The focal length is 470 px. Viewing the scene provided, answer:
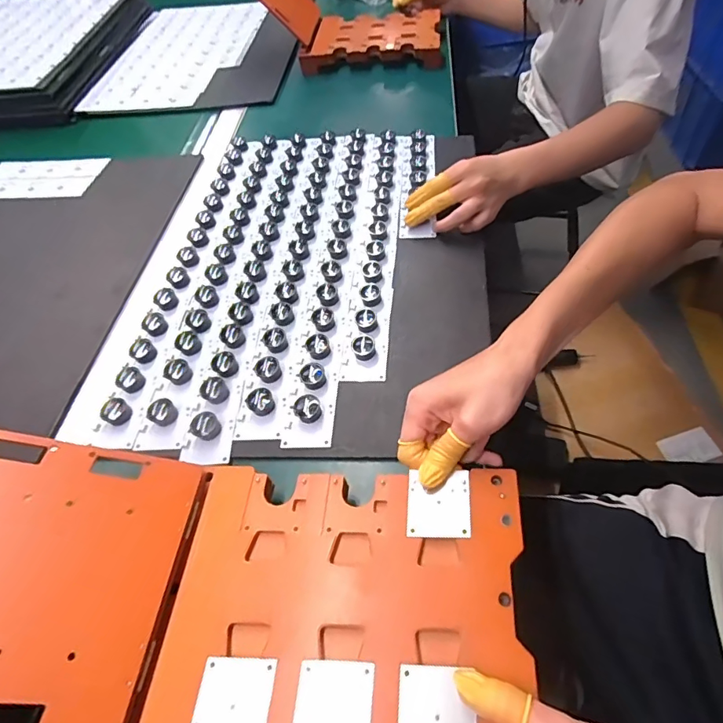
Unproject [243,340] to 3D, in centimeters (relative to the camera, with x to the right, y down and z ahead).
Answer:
(-11.5, -2.4, 49.2)

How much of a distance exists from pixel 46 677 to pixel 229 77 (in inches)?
36.73

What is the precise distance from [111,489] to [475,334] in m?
0.317

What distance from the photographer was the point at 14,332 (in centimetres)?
56.3

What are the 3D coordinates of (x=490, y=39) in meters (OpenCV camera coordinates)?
(0.469, -1.171, 1.579)

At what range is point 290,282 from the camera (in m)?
0.528

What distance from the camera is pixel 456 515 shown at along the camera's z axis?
1.117ft

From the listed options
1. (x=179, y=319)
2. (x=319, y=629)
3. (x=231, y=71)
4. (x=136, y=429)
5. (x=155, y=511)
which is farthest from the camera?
(x=231, y=71)

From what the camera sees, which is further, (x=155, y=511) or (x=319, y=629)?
(x=155, y=511)

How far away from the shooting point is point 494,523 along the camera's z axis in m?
0.333

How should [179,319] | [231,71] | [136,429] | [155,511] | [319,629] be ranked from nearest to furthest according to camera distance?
1. [319,629]
2. [155,511]
3. [136,429]
4. [179,319]
5. [231,71]

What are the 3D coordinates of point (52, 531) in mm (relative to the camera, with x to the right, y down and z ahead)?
(-192, 105, 335)

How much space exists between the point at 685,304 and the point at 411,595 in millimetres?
1301

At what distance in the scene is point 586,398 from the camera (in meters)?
0.982

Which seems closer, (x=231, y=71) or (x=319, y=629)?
(x=319, y=629)

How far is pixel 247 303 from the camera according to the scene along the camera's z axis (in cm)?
51.8

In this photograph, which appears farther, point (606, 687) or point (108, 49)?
point (108, 49)

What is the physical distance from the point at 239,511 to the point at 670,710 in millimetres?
463

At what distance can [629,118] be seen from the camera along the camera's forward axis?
0.563 metres

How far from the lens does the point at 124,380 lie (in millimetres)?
473

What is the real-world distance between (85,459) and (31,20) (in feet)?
3.548

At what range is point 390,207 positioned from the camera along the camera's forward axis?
565 mm

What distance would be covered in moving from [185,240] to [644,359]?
96.3 centimetres
